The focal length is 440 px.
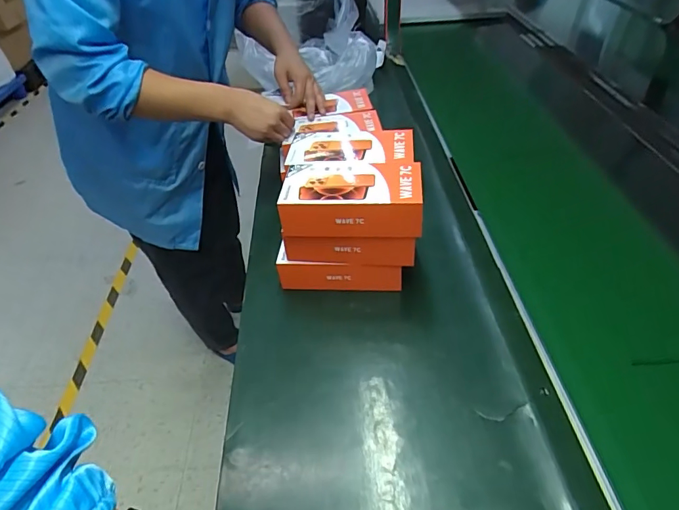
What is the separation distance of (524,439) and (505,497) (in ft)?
0.23

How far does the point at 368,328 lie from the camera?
0.63 m

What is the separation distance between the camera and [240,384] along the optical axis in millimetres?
567

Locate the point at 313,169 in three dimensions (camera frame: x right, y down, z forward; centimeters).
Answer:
(-3.5, -11.6, 60.1)

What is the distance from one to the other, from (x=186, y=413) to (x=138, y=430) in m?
0.14

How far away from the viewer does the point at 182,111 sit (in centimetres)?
73.4

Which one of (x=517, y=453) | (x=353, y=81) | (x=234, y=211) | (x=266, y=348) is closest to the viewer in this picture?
(x=517, y=453)

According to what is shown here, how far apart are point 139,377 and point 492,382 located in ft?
4.24

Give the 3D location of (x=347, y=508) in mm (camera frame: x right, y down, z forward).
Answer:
(8, 257, 449)

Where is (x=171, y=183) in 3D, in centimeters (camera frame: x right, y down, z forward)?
(-38.0, -16.1, 99.8)

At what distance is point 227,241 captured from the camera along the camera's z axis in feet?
4.54

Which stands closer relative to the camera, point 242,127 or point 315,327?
point 315,327

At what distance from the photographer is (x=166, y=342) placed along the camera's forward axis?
1573 mm

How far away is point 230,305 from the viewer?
1.49 metres

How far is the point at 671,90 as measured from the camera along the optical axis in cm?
155.9

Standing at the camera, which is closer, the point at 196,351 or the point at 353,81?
the point at 353,81

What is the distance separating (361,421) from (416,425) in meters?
0.06

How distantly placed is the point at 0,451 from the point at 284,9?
1526 mm

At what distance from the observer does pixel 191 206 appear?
107.4 cm

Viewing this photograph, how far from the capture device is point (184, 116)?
75.3 cm

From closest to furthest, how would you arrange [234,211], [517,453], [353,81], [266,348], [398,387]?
[517,453]
[398,387]
[266,348]
[353,81]
[234,211]

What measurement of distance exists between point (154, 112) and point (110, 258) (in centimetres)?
140.6

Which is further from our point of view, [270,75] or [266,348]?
[270,75]
